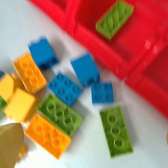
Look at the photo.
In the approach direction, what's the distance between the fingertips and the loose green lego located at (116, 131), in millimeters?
around 77 mm
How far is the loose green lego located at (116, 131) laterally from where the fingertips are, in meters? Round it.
0.03 m to the right
